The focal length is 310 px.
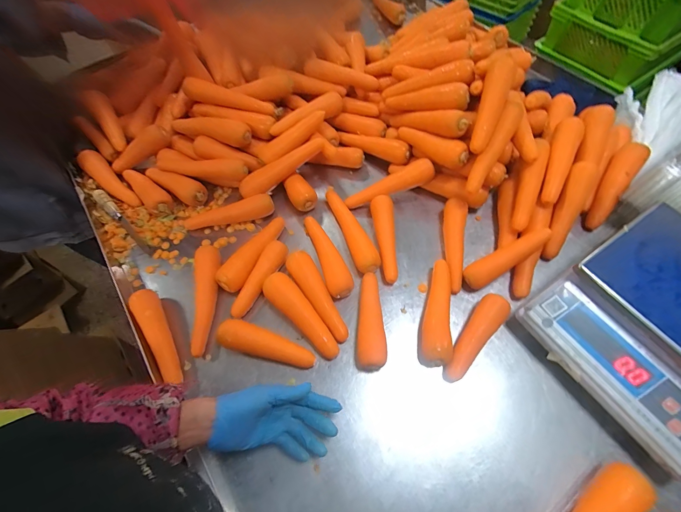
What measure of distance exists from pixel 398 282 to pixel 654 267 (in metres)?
0.374

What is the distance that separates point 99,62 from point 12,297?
96.4 centimetres

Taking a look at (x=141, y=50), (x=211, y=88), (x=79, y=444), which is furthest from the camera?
(x=141, y=50)

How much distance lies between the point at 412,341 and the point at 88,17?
3.207 ft

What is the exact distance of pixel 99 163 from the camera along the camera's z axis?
690 mm

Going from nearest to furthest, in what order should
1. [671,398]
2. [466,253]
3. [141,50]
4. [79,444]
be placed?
[79,444] → [671,398] → [466,253] → [141,50]

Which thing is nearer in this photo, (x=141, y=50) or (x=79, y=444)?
(x=79, y=444)

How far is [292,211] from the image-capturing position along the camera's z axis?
0.674 m

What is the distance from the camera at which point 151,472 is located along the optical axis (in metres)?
0.265

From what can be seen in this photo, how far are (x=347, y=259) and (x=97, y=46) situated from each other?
0.867 meters

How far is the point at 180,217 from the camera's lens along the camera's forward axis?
0.661 meters

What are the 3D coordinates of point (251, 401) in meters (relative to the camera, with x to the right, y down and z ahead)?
(-0.108, 0.176, 0.381)

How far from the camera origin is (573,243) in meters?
0.614

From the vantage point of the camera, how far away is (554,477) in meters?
0.433

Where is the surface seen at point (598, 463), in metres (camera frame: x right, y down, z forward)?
(0.360, 0.289, 0.438)

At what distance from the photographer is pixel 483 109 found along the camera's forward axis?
0.563 meters

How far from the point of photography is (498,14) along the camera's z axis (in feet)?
5.890

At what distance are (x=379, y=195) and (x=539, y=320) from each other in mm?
356

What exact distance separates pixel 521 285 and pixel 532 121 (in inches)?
13.76

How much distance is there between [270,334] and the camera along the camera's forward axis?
0.515 meters

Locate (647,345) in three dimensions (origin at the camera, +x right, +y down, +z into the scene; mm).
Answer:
(431, 126, 441)

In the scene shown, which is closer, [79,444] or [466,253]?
[79,444]

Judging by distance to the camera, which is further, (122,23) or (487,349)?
(122,23)
